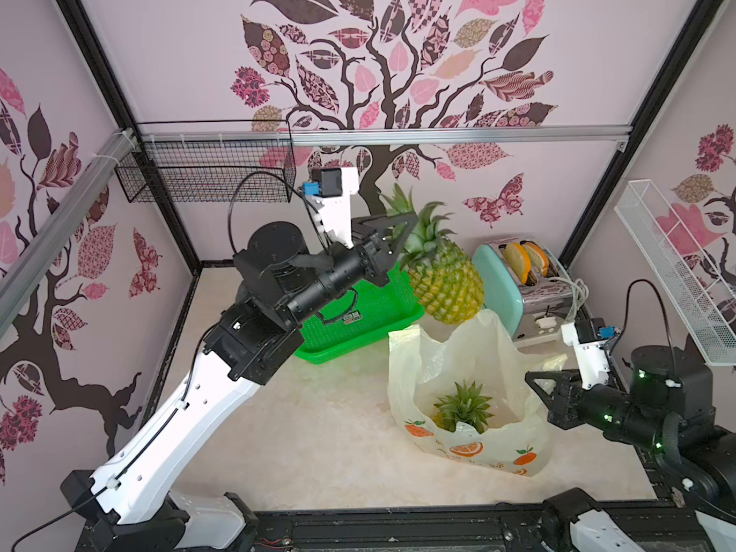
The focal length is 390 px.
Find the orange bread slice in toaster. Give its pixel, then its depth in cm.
(539, 258), 96.6 cm
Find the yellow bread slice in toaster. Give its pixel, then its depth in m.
(517, 257), 0.965 m
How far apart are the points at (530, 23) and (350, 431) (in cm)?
94.5
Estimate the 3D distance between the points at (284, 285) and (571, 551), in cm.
70.7
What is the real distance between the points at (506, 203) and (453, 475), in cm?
74.9
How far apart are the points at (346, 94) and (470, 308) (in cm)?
61.0
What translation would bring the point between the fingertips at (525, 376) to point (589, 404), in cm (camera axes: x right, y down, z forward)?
3.8, 1.4, -11.0
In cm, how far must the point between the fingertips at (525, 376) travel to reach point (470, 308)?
15.6
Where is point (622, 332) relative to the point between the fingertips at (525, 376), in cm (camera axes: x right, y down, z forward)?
7.5, -8.0, -11.7
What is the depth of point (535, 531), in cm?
75.1
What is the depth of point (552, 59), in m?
0.841
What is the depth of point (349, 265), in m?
0.462
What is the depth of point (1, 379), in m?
0.608
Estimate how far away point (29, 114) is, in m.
0.662
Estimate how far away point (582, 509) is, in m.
0.648
